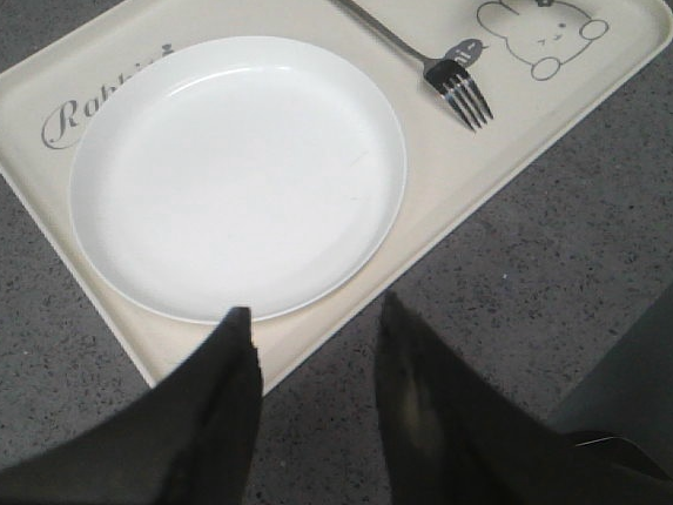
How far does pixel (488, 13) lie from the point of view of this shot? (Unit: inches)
14.8
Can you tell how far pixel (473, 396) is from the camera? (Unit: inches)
3.3
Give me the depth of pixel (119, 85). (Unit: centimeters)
36.6
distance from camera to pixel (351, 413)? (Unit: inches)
10.8
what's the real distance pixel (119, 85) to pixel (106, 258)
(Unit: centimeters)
13.0
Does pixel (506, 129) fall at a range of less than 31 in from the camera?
yes
